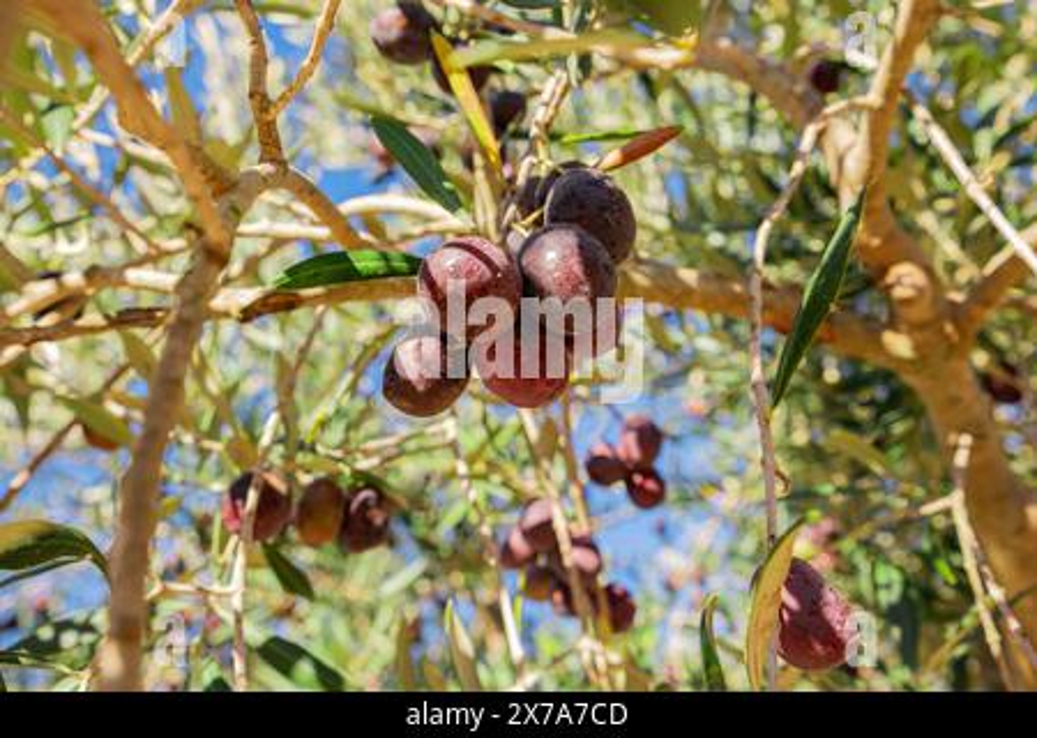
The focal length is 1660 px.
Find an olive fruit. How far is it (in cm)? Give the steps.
Location: (812, 621)
Edges: (800, 559), (821, 667)
Size in pixels = √((821 − 800)² + (667 − 559)²) = 110 px
Physical size ≈ 2.1 cm
Distance from the camera = focal length × physical size / size in pixels = 1660 × 2.1 / 110 = 31.7 cm
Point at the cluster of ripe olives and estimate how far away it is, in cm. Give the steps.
Location: (512, 291)
Edges: (402, 411), (627, 199)
Size in pixels = √((627 − 402)² + (411 − 199)²) = 309 px
Physical size ≈ 6.2 cm
Distance from the camera = focal length × physical size / size in pixels = 1660 × 6.2 / 309 = 33.3 cm
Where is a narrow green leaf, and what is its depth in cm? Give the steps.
Location: (816, 298)
Edges: (773, 407), (863, 192)
Size in pixels = √((863 − 773)² + (407 − 192)²) = 233 px
Physical size ≈ 4.7 cm
Distance from the camera = focal length × physical size / size in pixels = 1660 × 4.7 / 233 = 33.5 cm
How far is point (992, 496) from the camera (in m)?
0.491
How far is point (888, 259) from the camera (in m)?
0.487
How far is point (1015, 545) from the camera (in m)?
0.485
